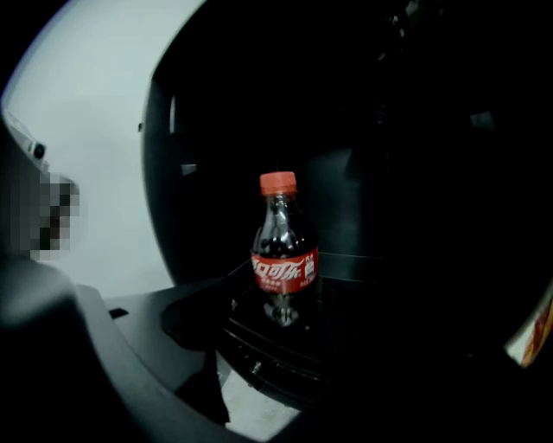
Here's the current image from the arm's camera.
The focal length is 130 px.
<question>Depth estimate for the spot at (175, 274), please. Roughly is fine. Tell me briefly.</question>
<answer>I'd estimate 15 cm.</answer>
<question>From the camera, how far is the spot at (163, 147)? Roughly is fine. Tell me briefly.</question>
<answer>Somewhere near 12 cm.</answer>
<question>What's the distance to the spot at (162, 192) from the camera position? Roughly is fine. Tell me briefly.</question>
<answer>I'd estimate 13 cm.</answer>
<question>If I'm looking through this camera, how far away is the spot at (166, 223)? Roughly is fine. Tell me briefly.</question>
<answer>Depth: 14 cm.</answer>
